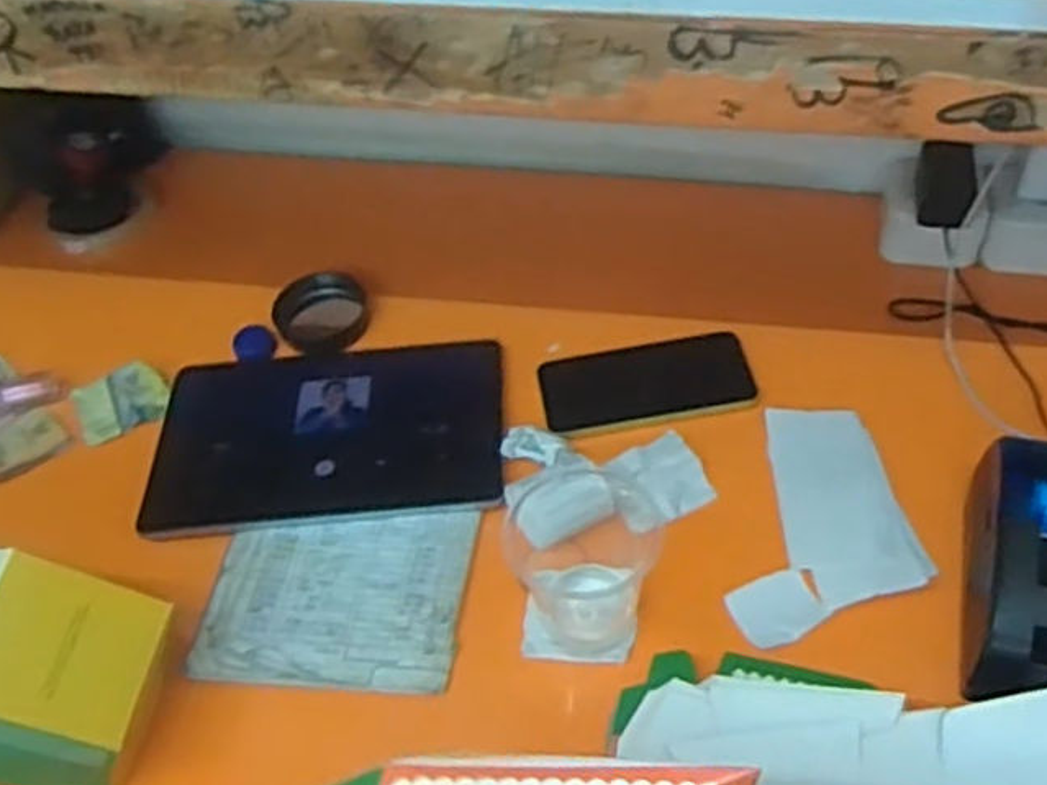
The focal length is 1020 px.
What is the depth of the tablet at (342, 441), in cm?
74.9
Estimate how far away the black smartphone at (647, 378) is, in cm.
77.3
